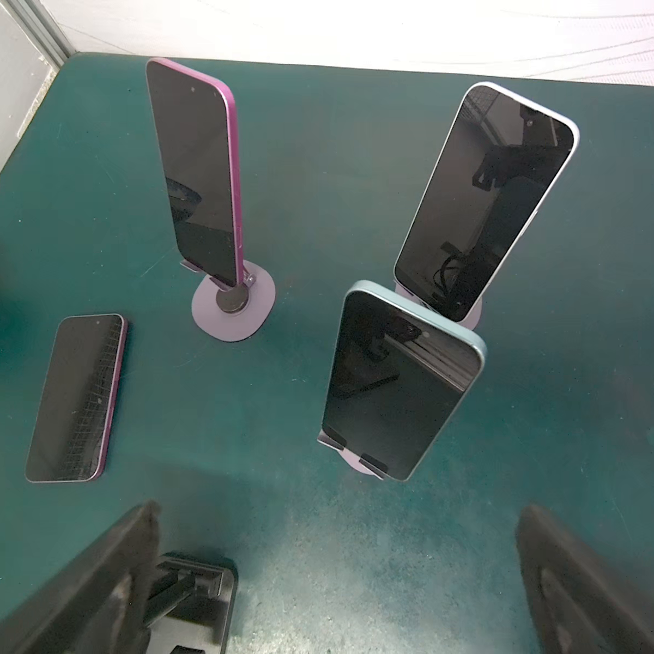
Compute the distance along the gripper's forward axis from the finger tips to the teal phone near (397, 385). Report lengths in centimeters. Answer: 10.4 cm.
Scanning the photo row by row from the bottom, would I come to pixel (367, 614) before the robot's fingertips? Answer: Yes.
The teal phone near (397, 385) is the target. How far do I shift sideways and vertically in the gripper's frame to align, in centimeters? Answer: Shift 3.5 cm to the right and 3.4 cm down.
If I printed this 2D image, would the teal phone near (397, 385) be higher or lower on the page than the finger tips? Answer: The teal phone near (397, 385) is higher in the 2D image.
